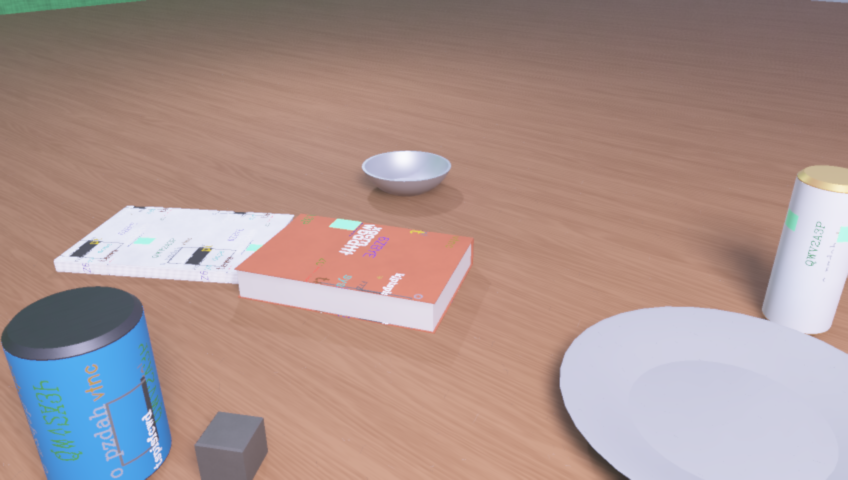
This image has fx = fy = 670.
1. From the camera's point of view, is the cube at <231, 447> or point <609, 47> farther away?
Point <609, 47>
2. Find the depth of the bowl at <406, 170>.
88.3 cm
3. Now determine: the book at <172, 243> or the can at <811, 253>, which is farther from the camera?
The book
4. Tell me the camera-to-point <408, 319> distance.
56.3 cm
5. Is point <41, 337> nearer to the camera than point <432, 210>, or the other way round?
Point <41, 337>
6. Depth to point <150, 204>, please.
80.8 cm
